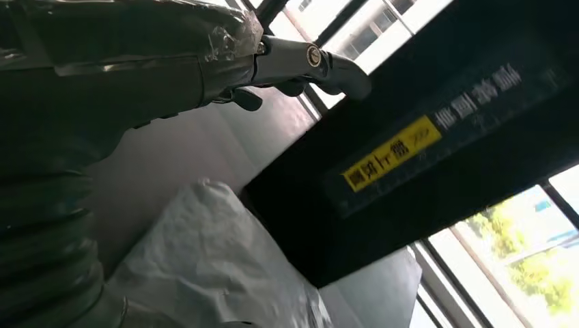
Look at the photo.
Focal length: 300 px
From where the camera stands, is the spot at 552,149 or the spot at 395,242 closer? spot at 552,149
How far is the spot at 528,171 from me, looking through this camera (cm)? Digits only. 23.3
